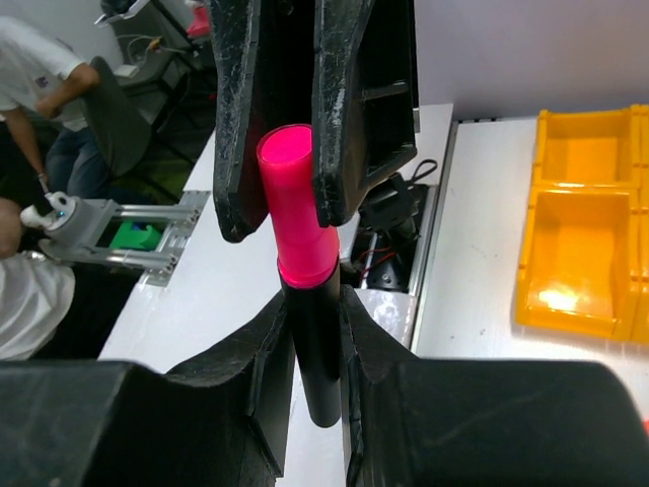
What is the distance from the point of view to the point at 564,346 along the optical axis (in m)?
0.489

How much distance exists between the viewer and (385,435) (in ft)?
0.139

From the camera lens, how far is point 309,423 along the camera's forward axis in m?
0.552

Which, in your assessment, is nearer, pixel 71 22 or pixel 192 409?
pixel 192 409

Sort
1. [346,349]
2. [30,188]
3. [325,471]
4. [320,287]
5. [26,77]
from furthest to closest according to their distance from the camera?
[26,77]
[30,188]
[325,471]
[320,287]
[346,349]

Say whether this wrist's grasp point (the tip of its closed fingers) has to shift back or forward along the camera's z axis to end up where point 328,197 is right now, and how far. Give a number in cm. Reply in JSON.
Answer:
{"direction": "back", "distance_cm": 6.3}

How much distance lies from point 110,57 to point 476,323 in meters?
2.680

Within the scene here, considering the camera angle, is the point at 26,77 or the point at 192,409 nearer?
the point at 192,409

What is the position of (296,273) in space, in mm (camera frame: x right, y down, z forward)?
(-10, 9, 106)

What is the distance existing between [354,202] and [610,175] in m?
0.632

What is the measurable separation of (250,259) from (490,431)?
739 mm

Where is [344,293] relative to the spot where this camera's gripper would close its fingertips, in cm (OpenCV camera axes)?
(0.9, -0.2, -1.9)

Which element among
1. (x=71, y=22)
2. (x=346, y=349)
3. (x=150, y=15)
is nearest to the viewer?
(x=346, y=349)

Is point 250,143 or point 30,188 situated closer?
point 250,143

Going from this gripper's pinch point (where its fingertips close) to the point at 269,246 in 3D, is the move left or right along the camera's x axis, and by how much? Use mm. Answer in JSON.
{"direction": "left", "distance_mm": 115}

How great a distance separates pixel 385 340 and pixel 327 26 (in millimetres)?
75

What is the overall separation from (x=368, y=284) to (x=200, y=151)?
2087 mm

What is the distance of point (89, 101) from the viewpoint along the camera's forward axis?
1649mm

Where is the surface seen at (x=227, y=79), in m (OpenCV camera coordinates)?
(-0.026, -0.039, 0.096)

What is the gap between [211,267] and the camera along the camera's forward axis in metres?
0.777

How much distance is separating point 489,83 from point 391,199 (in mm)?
339

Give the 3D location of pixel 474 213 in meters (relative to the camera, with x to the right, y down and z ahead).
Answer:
(0.223, -0.043, 0.630)

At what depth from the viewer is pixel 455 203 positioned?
65.2 centimetres

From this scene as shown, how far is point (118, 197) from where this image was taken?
1858 mm

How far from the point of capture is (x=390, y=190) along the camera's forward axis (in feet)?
1.731

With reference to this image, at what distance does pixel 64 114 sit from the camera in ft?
5.702

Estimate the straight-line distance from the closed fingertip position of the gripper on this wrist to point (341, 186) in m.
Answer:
0.071
